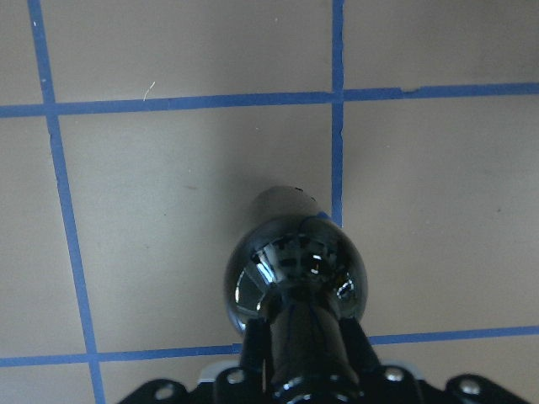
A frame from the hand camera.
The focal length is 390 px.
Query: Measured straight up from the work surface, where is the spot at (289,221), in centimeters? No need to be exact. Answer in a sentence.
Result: Relative to the work surface, the height of the spot at (289,221) is 15 cm.
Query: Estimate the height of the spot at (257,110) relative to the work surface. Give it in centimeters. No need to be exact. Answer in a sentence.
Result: The spot at (257,110) is 0 cm above the work surface.
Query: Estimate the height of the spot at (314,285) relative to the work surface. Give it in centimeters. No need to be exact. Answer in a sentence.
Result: Relative to the work surface, the height of the spot at (314,285) is 19 cm.
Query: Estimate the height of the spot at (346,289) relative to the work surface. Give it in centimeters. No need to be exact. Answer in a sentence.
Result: The spot at (346,289) is 18 cm above the work surface.
